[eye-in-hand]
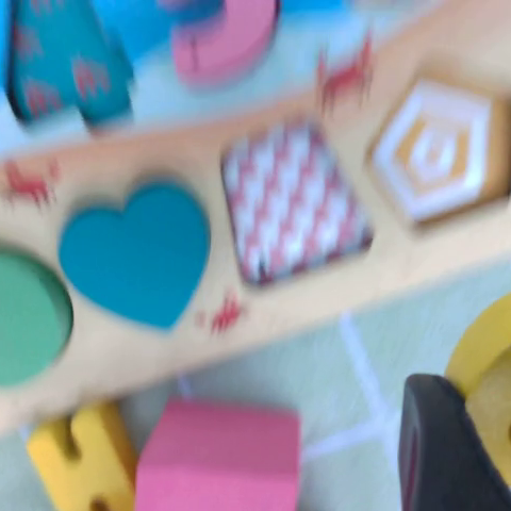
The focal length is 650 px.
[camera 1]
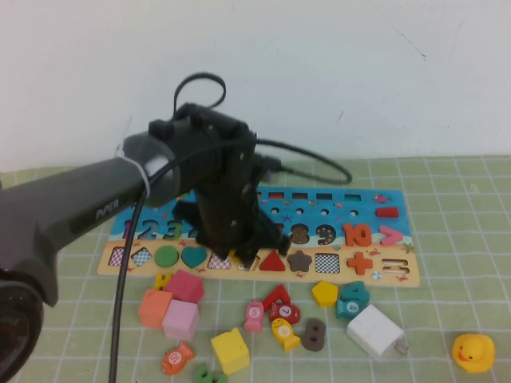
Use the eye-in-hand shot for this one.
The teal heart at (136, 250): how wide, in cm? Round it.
3 centimeters
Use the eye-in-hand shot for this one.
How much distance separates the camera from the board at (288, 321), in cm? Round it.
17 centimeters
